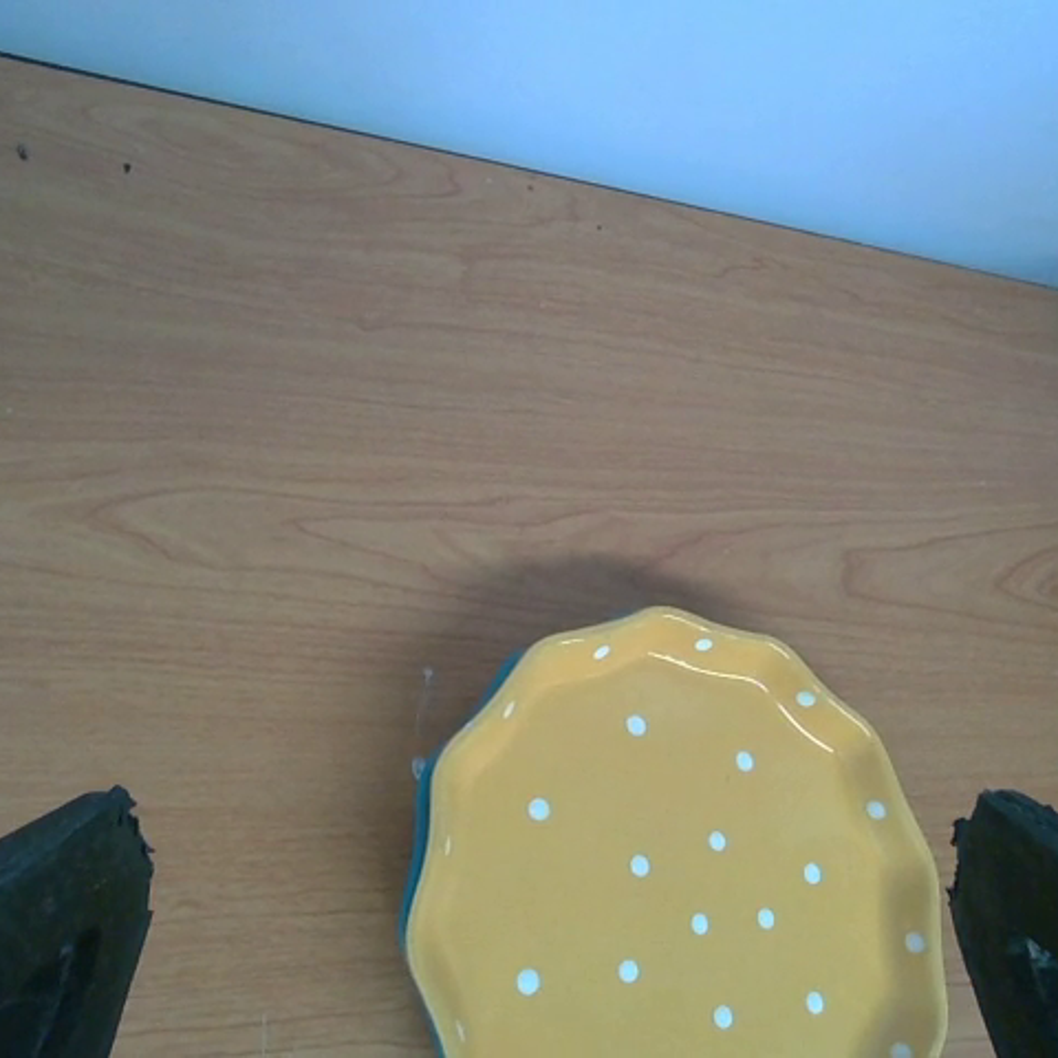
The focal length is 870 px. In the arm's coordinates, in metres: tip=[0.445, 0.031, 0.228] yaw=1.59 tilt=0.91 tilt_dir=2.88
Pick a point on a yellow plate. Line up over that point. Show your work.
Yellow plate: pixel (679, 858)
Where the gripper would land: (335, 899)
Gap right in the picture ≈ 0.112 m
Gap up in the picture ≈ 0.013 m
Picture right, in the arm's axes = (cos(yaw), sin(yaw)) = (cos(1.59), sin(1.59)) = (-0.019, 1.000)
Picture up, in the arm's axes = (-sin(yaw), cos(yaw)) = (-1.000, -0.019)
Move = gap right × picture right + gap up × picture up = 0.112 × (-0.019, 1.000) + 0.013 × (-1.000, -0.019) = (-0.015, 0.112) m
Goal = tip + move = (0.445, 0.031) + (-0.015, 0.112) = (0.430, 0.143) m
Distance to move = √((-0.015)² + 0.112²) = 0.113 m
Already lined up (within 0.02 m)? 0.113 ≥ 0.02, so no
